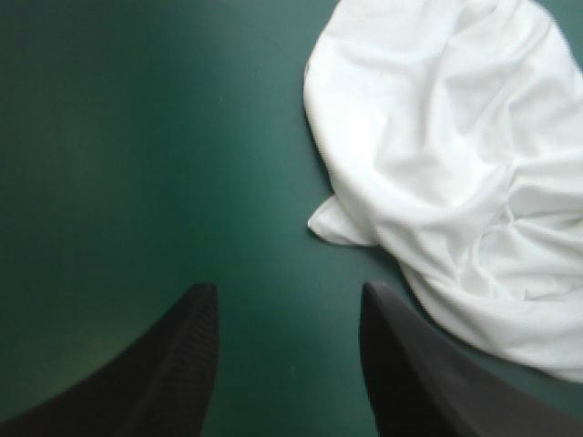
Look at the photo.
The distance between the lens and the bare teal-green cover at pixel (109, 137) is 17 inches.
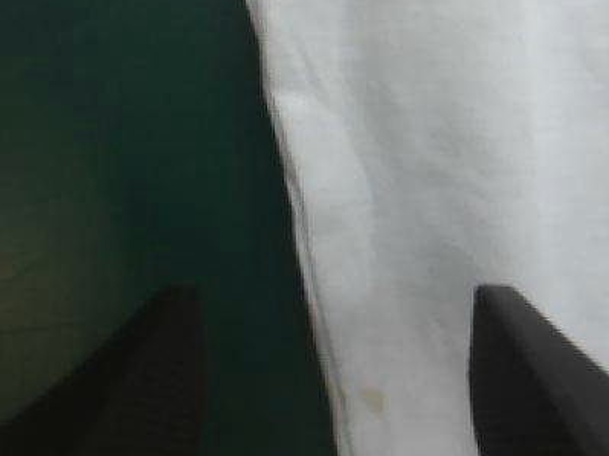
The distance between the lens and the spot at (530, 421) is 4 inches.
